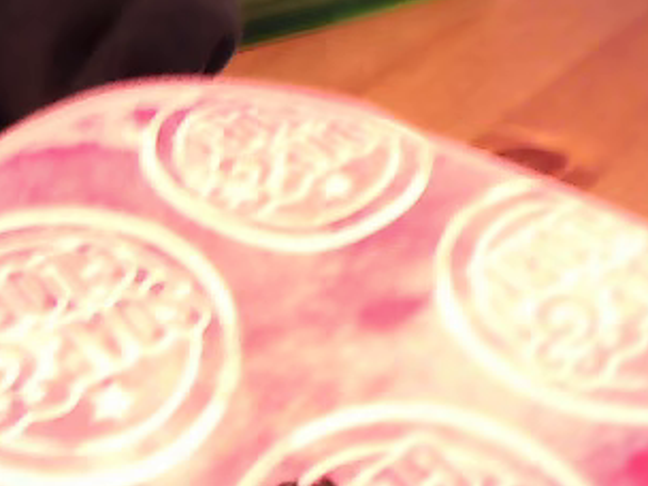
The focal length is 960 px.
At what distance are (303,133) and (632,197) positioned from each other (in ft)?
0.62

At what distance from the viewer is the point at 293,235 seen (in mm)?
168

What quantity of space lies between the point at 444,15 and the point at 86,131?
27.7cm

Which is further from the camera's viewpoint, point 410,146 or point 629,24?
point 629,24

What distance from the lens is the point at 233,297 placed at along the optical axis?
15.5cm

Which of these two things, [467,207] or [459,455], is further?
[467,207]

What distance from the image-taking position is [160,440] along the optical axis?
13.2 centimetres

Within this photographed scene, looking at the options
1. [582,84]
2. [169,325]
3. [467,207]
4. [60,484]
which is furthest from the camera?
[582,84]

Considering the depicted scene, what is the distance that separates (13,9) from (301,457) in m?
0.19

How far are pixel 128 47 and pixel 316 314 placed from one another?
0.15 m

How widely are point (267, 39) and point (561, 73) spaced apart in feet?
0.40

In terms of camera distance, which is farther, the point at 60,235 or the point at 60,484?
the point at 60,235

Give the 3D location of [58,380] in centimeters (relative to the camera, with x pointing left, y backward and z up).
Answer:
(3.9, -13.7, -2.0)

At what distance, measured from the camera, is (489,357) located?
0.492 ft

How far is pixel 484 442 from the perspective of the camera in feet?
0.45

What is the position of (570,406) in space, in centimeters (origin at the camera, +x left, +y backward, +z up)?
(-3.6, -14.4, -2.4)

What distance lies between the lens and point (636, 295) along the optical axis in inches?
6.42

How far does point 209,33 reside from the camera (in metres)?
0.29

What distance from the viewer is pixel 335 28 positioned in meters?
0.42

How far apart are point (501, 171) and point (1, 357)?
9.8 centimetres

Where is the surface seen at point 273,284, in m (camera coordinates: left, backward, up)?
(0.008, -0.158, -0.007)

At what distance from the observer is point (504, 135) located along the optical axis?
1.209ft

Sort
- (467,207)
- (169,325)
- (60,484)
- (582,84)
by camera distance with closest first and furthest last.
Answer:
(60,484), (169,325), (467,207), (582,84)
